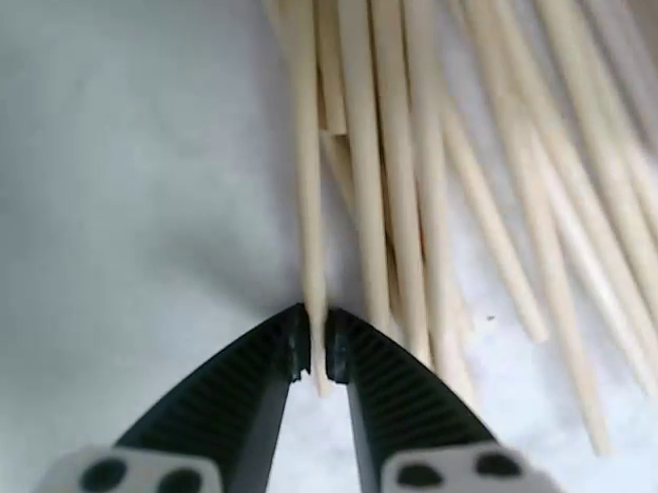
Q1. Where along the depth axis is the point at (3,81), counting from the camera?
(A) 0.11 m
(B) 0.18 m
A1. (A)

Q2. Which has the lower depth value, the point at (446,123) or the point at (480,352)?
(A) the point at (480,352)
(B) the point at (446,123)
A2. (B)

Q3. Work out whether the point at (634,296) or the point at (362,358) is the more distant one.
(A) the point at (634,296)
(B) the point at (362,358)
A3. (A)

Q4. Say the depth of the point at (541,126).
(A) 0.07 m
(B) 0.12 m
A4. (B)

